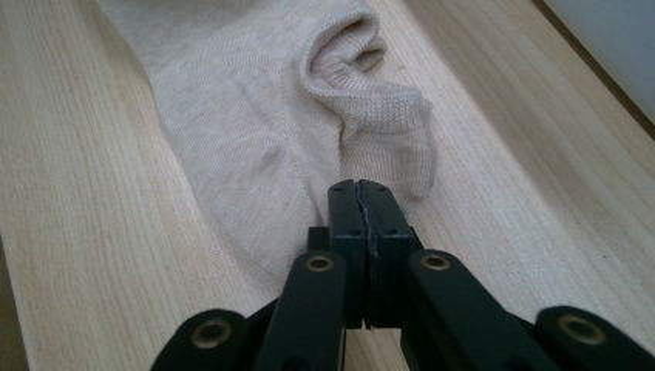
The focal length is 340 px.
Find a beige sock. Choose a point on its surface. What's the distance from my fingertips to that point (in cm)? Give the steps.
Where the fingertips would meet: at (353, 205), depth ~ 11.2 cm
Beige sock: at (283, 124), depth ~ 12.0 cm
Forward = object depth - fingertip depth = 12.0 - 11.2 = 0.8 cm
Right of the fingertips ~ -2.4 cm
Down from the fingertips ~ -2.8 cm
Straight-line distance = sqrt(forward**2 + right**2 + down**2) = sqrt(0.8**2 + (-2.4)**2 + (-2.8)**2) = 3.8 cm
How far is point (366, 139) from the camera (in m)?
0.10
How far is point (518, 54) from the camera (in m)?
0.13
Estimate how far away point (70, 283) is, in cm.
11.4
